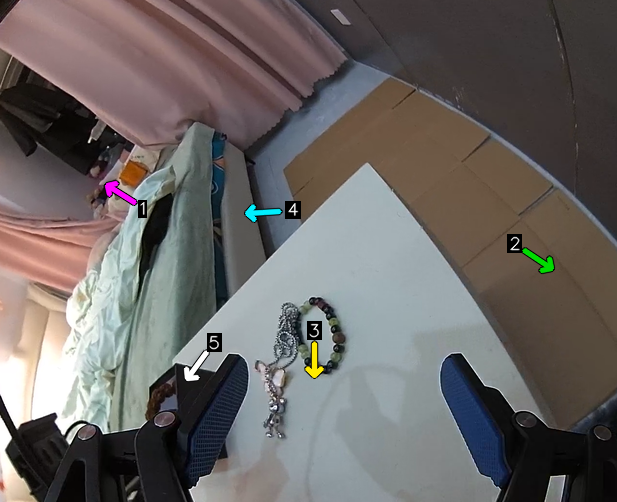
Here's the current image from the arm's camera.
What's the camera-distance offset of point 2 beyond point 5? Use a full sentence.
The distance from the camera to point 2 exceeds that to point 5 by 142 mm.
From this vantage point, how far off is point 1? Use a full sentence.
The range from the camera to point 1 is 1894 mm.
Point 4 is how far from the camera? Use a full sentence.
The camera is separated from point 4 by 1098 mm.
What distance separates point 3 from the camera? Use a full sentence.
From the lens, point 3 is about 238 mm away.
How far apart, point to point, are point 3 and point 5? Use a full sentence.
The distance of point 3 from point 5 is about 170 mm.
